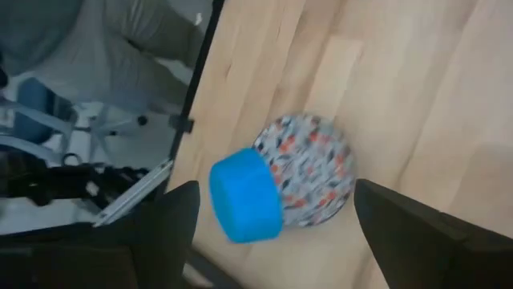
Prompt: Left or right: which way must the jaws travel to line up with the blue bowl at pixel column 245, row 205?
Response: Left.

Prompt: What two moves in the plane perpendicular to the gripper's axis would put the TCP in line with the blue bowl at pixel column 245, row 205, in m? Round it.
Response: 0.02 m to the left, 0.10 m down.

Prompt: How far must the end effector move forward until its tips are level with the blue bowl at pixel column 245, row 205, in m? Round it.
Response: 0.14 m.

